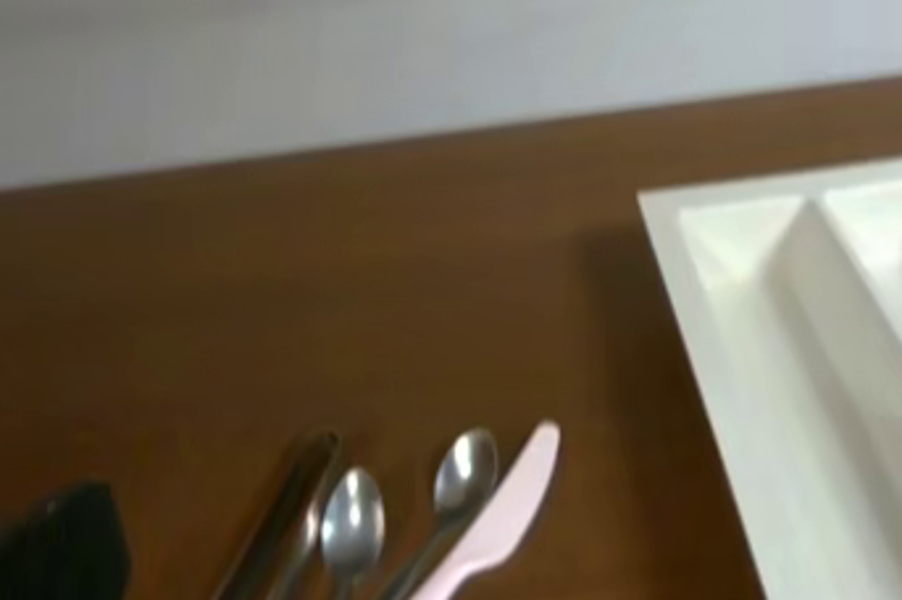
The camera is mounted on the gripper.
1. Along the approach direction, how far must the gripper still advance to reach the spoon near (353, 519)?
approximately 19.3 cm
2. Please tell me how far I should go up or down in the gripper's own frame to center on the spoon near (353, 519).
down: 19.7 cm
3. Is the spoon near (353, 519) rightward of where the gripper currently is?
no
